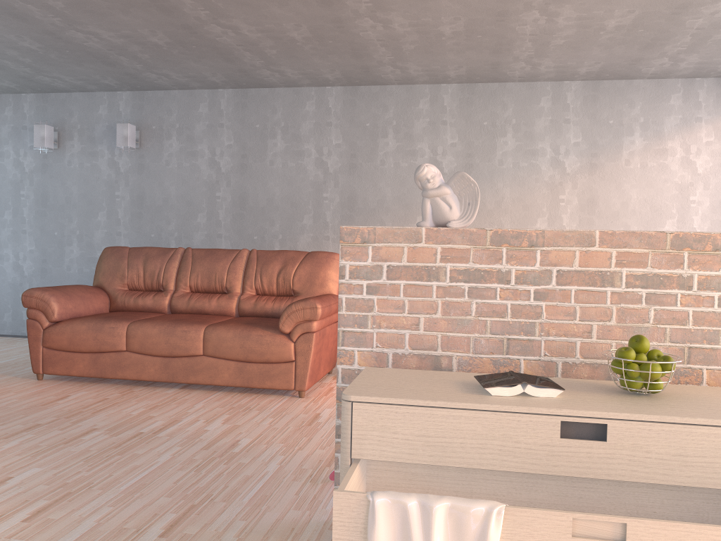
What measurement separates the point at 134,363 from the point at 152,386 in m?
0.21

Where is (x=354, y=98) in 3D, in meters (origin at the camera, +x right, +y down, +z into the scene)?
(-0.05, -1.57, 5.70)

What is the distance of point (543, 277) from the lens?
1926 millimetres

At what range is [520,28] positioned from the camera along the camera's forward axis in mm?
4141

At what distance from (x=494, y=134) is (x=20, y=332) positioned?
16.7ft

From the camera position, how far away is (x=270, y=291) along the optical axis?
15.8ft

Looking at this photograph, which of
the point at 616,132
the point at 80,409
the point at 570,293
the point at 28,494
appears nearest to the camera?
the point at 570,293

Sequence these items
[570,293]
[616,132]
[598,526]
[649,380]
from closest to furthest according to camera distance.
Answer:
[598,526]
[649,380]
[570,293]
[616,132]

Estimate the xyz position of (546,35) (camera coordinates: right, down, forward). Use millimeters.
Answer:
(1272, -1604, 4264)

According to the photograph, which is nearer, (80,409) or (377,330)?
(377,330)

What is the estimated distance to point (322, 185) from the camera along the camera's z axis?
578cm

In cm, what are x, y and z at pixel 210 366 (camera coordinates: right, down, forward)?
(-100, 64, 417)

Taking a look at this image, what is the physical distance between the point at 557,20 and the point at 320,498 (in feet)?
10.6

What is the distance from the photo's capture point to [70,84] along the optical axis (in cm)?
590

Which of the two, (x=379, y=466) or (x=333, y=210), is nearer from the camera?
(x=379, y=466)

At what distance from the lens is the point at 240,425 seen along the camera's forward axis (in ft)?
11.2

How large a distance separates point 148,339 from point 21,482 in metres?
1.72

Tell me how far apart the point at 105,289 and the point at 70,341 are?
0.80 m

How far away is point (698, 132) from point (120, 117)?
5.27 m

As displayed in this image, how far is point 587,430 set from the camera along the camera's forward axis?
1.51 metres

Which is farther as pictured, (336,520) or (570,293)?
(570,293)

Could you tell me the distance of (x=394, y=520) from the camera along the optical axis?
1.34 m

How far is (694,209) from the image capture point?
522 centimetres
